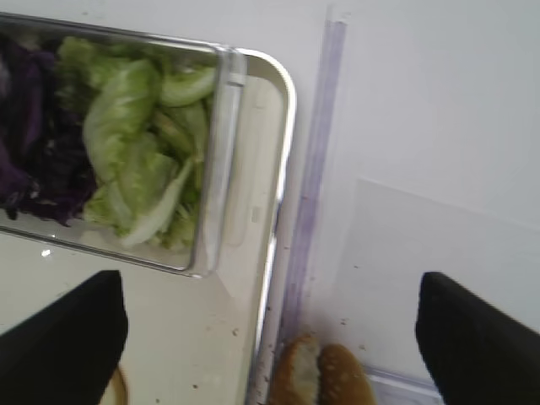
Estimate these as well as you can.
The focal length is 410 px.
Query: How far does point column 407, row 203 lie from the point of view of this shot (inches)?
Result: Depth: 10.7 inches.
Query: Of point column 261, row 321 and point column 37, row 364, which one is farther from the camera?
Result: My answer is point column 261, row 321.
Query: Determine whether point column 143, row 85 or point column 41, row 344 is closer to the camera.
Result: Point column 41, row 344, I think.
